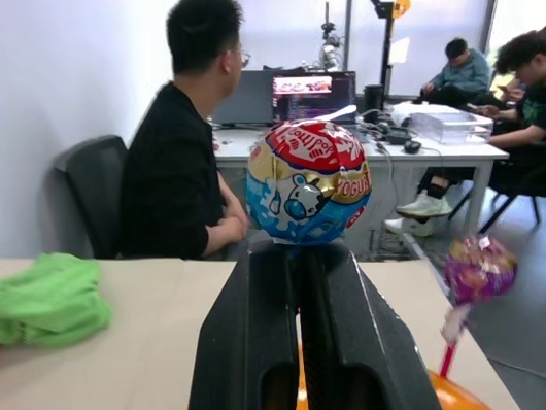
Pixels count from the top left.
### How far does point (147, 114) lie from the point of view of this shot? I need it in centimeters. Format: JSON
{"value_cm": 90.0}

### Camera-to-point (252, 159) range? I need it in centimeters. Format: JSON
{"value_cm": 8.8}

### I need the depth offset of point (60, 149) relative to point (262, 154), please. I need it in centimeters. Format: JSON
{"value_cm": 84.0}

